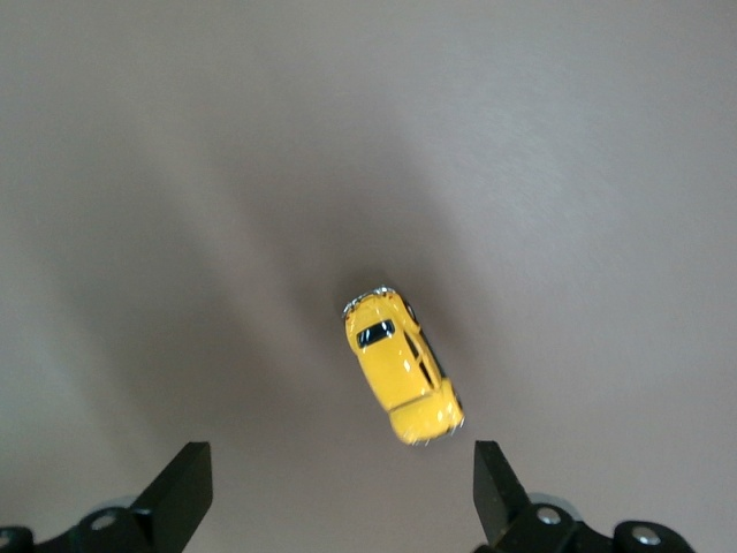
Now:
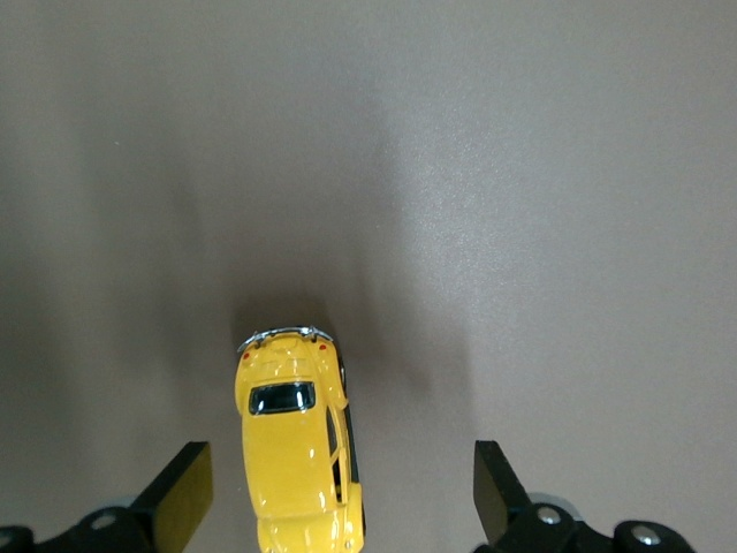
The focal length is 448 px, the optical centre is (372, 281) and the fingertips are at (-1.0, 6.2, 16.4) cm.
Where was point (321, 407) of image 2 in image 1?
[400, 332]
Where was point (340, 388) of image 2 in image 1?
[411, 320]
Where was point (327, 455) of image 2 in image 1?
[413, 360]
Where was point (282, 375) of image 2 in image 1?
[371, 320]
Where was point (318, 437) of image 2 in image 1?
[405, 351]
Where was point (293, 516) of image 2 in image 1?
[405, 401]
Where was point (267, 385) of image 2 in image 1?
[365, 329]
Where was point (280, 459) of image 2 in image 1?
[387, 371]
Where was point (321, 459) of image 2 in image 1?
[411, 364]
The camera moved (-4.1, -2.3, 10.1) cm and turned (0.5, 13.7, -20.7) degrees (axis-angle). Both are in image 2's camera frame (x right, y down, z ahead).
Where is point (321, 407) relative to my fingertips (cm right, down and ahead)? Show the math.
Same point in image 1: (400, 332)
Lens distortion: small
With the camera's turn undone = (400, 332) rotated by (-0.5, -13.7, 20.7) degrees = (273, 324)
Shift in y = 324 - 407 = -83 px
Pixels from centre = 324 - 281 = 43 px
Depth = (focal length × move down - pixels from centre × move ahead) / shift = (448 × (-2.3) - 43 × 10.1) / (-83) = (-1030.4 - 434.3) / (-83) = -1464.7 / (-83) = 17.6 cm
Right of the camera = (x - centre x) × depth / focal length = (321 - 372) × 17.6 / 448 = -2.0 cm
Down from the camera = (y - centre y) × depth / focal length = (407 - 281) × 17.6 / 448 = 5.0 cm
From the fingertips = (right, down, depth) - fingertips = (-2.0, 5.0, 17.6) - (-1.0, 6.2, 16.4) = (-1.0, -1.2, 1.2) cm
Between the fingers? maybe
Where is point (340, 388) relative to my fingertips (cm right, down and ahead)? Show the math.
Same point in image 1: (411, 320)
Lens distortion: small
With the camera's turn undone = (411, 320) rotated by (-0.5, -13.7, 20.7) degrees = (288, 316)
Shift in y = 316 - 388 = -72 px
Pixels from centre = 316 - 281 = 35 px
Depth = (focal length × move down - pixels from centre × move ahead) / shift = (448 × (-2.3) - 35 × 10.1) / (-72) = (-1030.4 - 353.5) / (-72) = -1383.9 / (-72) = 19.2 cm
Right of the camera = (x - centre x) × depth / focal length = (340 - 372) × 19.2 / 448 = -1.4 cm
Down from the camera = (y - centre y) × depth / focal length = (388 - 281) × 19.2 / 448 = 4.6 cm
From the fingertips = (right, down, depth) - fingertips = (-1.4, 4.6, 19.2) - (-1.0, 6.2, 16.4) = (-0.4, -1.6, 2.8) cm
Between the fingers? no
